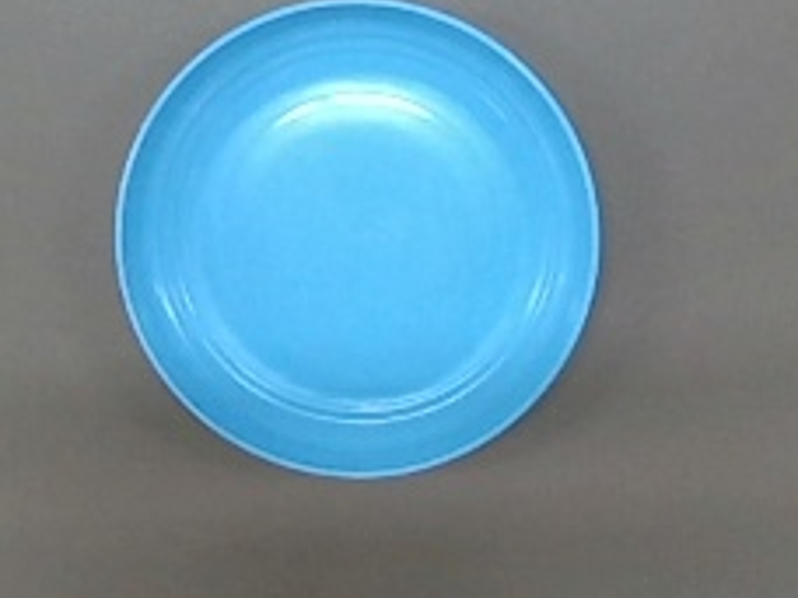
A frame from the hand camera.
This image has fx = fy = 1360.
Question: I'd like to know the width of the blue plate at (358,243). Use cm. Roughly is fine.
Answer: 20 centimeters

